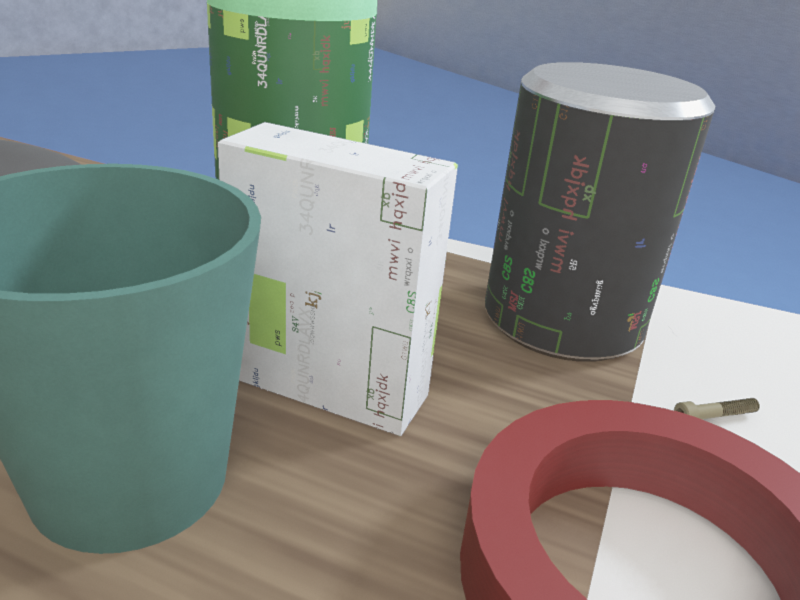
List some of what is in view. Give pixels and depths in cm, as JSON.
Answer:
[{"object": "box", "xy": [342, 270], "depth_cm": 22.3}, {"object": "cup", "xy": [120, 359], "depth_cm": 15.3}]

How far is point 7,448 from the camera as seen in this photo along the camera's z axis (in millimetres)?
171

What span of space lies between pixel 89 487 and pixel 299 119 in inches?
5.87

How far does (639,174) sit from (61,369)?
0.651ft

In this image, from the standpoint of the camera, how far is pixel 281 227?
0.739ft

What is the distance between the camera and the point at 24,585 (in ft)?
0.60

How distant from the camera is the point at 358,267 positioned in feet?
0.72

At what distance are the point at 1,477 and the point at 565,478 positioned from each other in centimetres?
17.6

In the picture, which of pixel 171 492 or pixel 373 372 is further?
pixel 373 372

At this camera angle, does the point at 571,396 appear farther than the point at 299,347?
Yes

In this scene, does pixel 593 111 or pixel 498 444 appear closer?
pixel 498 444

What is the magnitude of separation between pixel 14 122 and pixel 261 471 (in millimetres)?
2660

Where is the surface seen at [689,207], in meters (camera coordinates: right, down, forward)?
(0.941, -0.301, 2.263)

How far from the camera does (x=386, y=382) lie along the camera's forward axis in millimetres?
236

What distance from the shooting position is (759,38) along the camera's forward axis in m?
2.57

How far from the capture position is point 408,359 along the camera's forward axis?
0.748ft

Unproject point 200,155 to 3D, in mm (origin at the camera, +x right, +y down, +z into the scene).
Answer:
(-660, -478, 2304)

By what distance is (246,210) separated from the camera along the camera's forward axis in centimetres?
18.8
